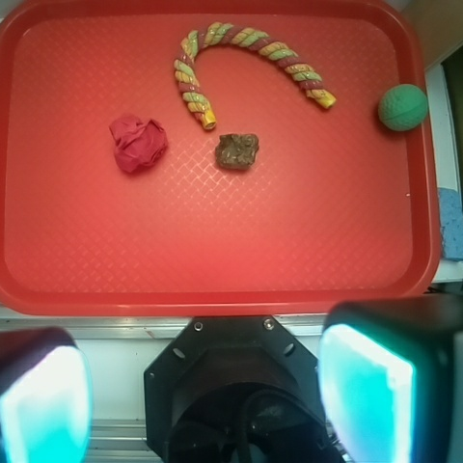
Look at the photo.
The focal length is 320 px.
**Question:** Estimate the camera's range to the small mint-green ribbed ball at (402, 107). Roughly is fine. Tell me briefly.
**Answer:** The distance between the lens and the small mint-green ribbed ball at (402, 107) is 10 inches.

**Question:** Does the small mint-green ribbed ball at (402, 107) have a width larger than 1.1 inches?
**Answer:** yes

